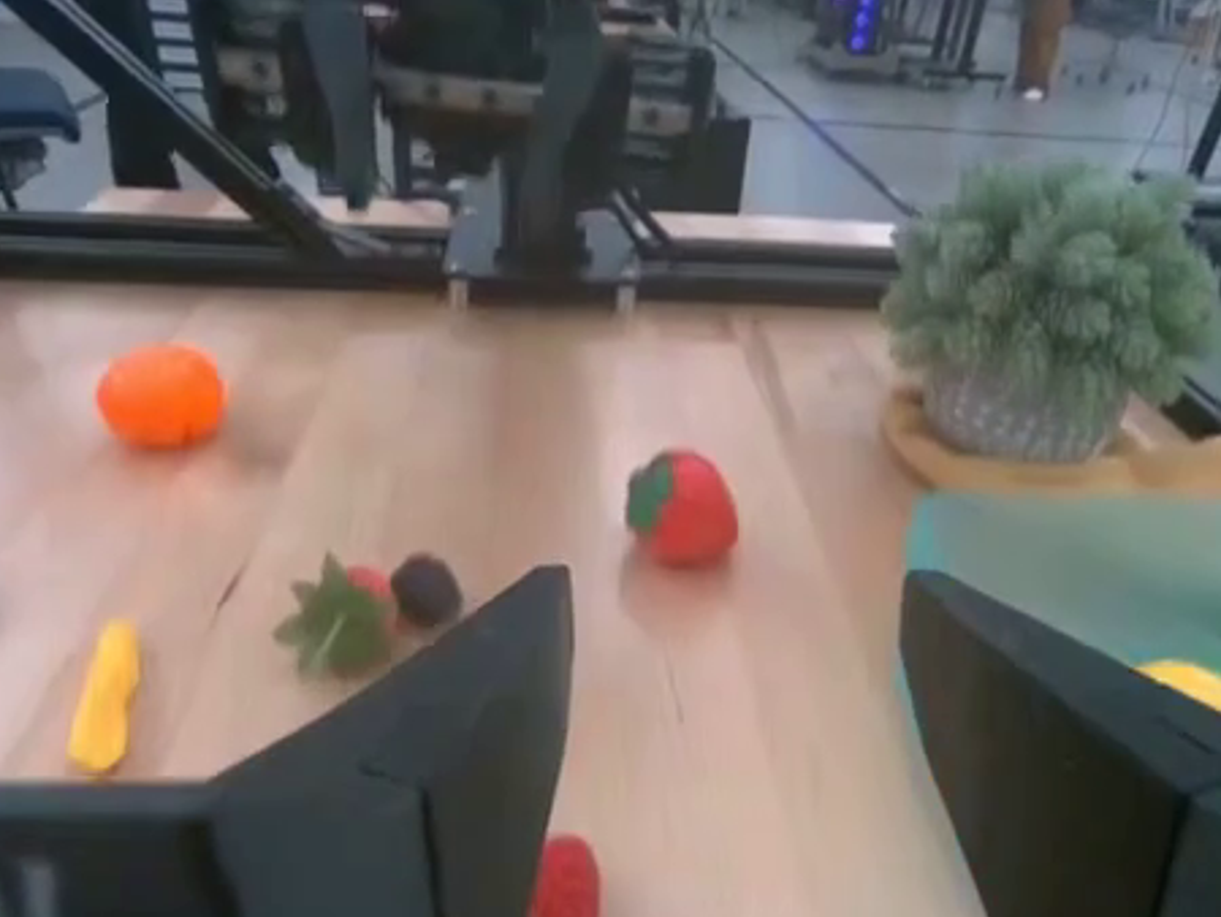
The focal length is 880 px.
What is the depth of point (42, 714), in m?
0.28
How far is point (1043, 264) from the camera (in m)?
0.36
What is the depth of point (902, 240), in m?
0.42
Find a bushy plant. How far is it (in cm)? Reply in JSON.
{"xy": [1051, 294], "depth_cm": 36.5}
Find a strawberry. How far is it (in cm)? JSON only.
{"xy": [679, 492], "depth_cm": 34.7}
